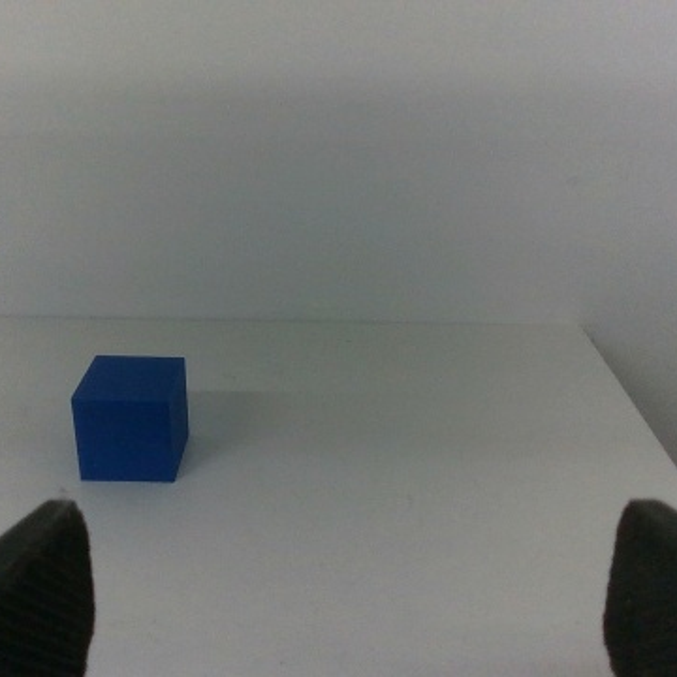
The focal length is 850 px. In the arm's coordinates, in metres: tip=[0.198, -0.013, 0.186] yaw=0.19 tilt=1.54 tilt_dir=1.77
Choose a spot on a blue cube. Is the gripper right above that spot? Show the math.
Blue cube: pixel (128, 418)
Where the gripper would land: below the picture
Offset right in the picture ≈ -0.098 m
Offset up in the picture ≈ 0.293 m
Picture right, in the arm's axes = (cos(yaw), sin(yaw)) = (cos(0.19), sin(0.19)) = (0.982, 0.189)
Picture up, in the arm's axes = (-sin(yaw), cos(yaw)) = (-0.189, 0.982)
Move = offset right × picture right + offset up × picture up = -0.098 × (0.982, 0.189) + 0.293 × (-0.189, 0.982) = (-0.152, 0.269) m
New position = tip + move = (0.198, -0.013) + (-0.152, 0.269) = (0.046, 0.256) m
Length of the move = √((-0.152)² + 0.269²) = 0.309 m
Lined up (within 0.02 m)? 0.309 ≥ 0.02, so no
